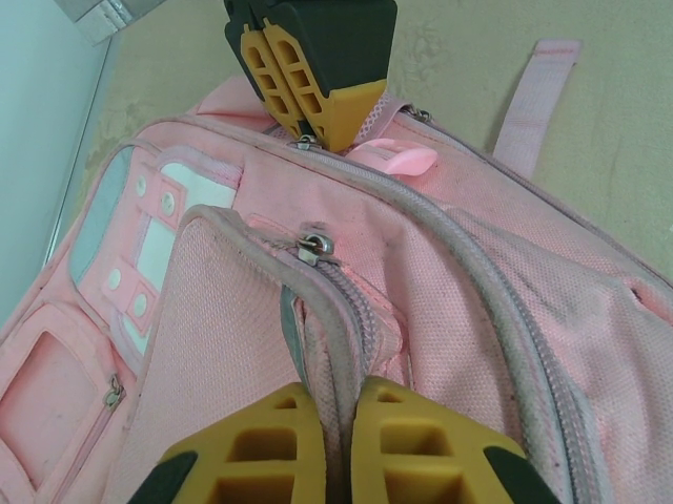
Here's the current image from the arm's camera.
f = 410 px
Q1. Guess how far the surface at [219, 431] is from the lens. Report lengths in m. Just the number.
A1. 0.070

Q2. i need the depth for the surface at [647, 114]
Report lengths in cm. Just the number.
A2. 23.1

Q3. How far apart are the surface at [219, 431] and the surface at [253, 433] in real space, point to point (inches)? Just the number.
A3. 0.2

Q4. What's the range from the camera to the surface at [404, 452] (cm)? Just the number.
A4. 7.4

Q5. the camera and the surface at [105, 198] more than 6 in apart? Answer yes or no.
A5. yes

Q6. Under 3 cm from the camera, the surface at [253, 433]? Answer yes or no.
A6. no

